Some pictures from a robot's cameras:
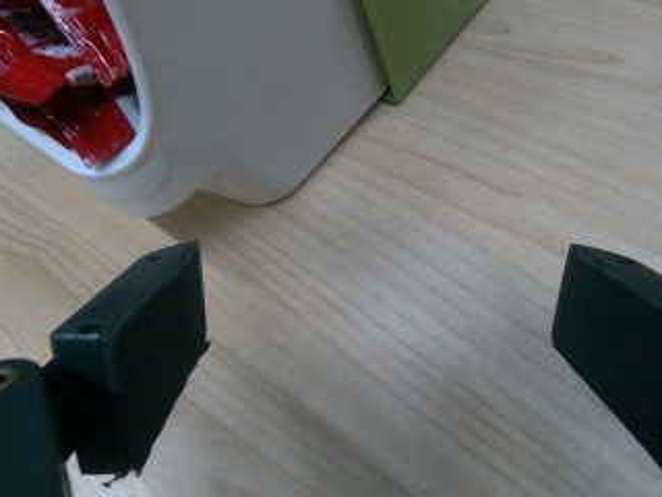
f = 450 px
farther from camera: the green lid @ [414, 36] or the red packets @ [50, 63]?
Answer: green lid
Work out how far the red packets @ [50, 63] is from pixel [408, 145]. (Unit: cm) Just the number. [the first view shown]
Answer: 12.0
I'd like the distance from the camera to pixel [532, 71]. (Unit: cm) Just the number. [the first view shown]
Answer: 19.5
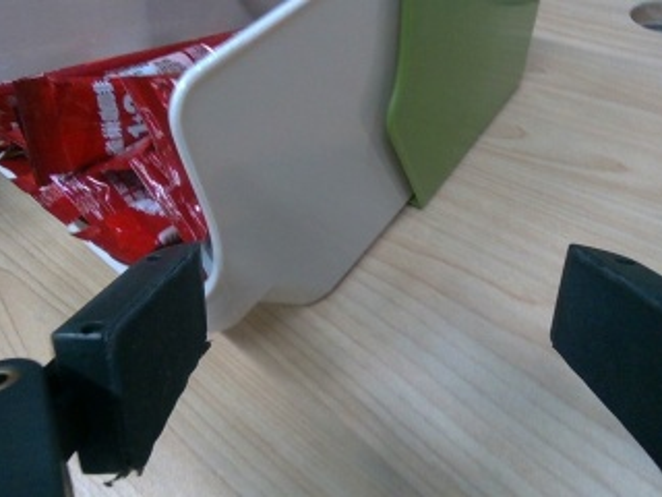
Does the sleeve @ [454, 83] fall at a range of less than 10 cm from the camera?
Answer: No.
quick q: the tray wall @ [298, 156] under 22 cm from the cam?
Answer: Yes.
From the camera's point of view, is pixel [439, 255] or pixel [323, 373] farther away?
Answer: pixel [439, 255]
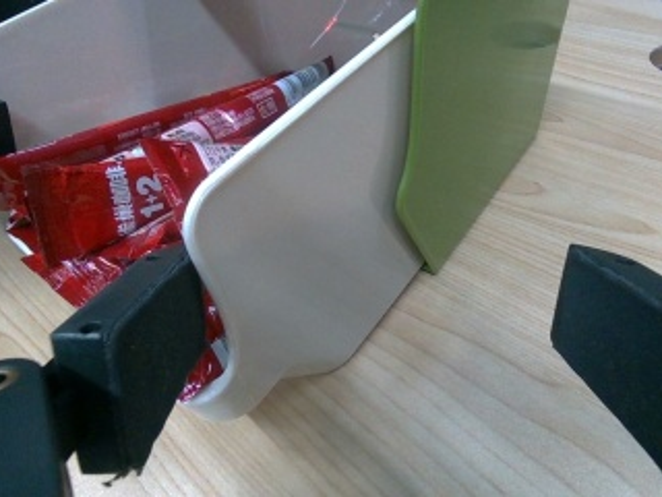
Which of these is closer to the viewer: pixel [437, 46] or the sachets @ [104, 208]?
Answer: pixel [437, 46]
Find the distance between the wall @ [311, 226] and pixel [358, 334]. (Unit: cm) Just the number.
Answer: 7.0
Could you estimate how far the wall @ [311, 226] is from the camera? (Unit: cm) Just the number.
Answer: 11.7
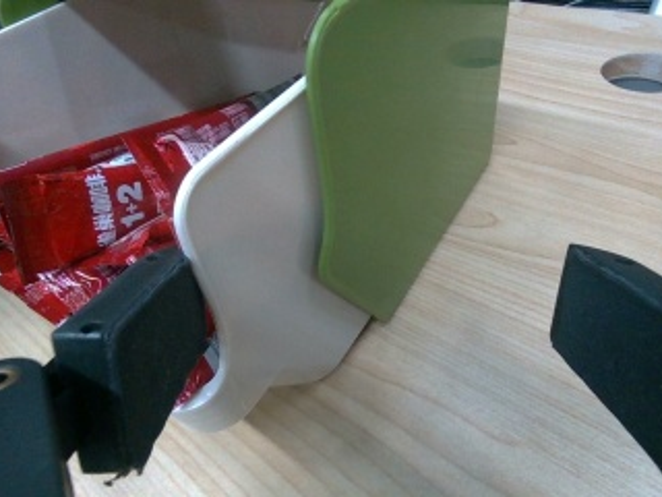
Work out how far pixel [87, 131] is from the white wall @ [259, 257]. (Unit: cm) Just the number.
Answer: 14.1
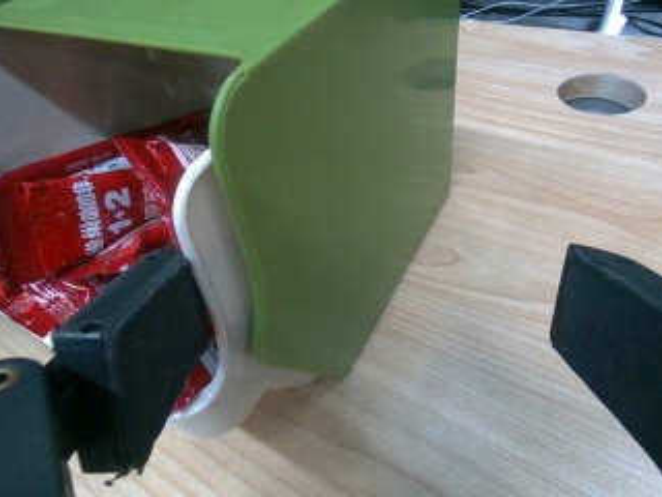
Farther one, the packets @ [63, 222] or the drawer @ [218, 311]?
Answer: packets
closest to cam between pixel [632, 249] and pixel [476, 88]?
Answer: pixel [632, 249]
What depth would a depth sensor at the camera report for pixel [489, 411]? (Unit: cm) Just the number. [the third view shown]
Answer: 15.8
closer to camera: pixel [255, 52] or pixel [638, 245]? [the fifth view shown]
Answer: pixel [255, 52]
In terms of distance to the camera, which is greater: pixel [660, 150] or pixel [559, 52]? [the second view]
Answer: pixel [559, 52]
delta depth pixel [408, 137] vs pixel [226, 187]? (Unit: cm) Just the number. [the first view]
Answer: 4.2
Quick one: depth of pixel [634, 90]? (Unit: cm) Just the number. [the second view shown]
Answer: 25.2
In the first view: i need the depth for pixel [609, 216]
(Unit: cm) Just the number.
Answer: 14.9
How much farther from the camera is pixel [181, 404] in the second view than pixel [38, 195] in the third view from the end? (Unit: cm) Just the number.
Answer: 2.2
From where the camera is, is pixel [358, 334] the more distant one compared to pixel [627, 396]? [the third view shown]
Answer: Yes.
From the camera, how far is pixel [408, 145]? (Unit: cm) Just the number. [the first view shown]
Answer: 17.5
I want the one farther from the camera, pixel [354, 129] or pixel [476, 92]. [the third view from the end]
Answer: pixel [476, 92]
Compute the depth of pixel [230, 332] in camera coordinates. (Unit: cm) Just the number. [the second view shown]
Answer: 18.0
